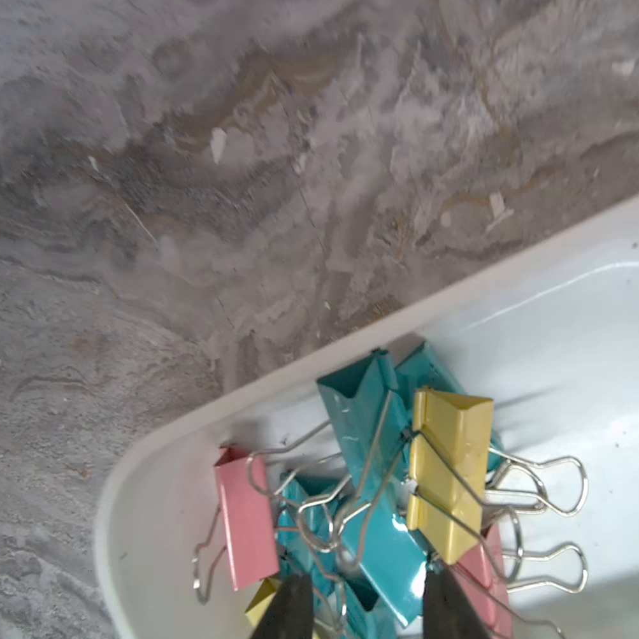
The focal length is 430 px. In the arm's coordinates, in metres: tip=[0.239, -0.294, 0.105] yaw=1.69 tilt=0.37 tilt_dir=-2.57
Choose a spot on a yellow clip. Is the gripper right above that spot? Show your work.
Yellow clip: pixel (448, 470)
Spot straight below the gripper: (394, 475)
Gap right in the image ≈ 0.019 m
Gap up in the image ≈ 0.006 m
Image right, in the arm's axes = (cos(yaw), sin(yaw)) = (cos(1.69), sin(1.69)) = (-0.119, 0.993)
Image up, in the arm's axes = (-sin(yaw), cos(yaw)) = (-0.993, -0.119)
Move = gap right × image right + gap up × image up = 0.019 × (-0.119, 0.993) + 0.006 × (-0.993, -0.119) = (-0.008, 0.018) m
Goal = tip + move = (0.239, -0.294) + (-0.008, 0.018) = (0.231, -0.276) m
Distance to move = √((-0.008)² + 0.018²) = 0.01970 m
Lined up (within 0.02 m)? 0.01970 < 0.02, so yes
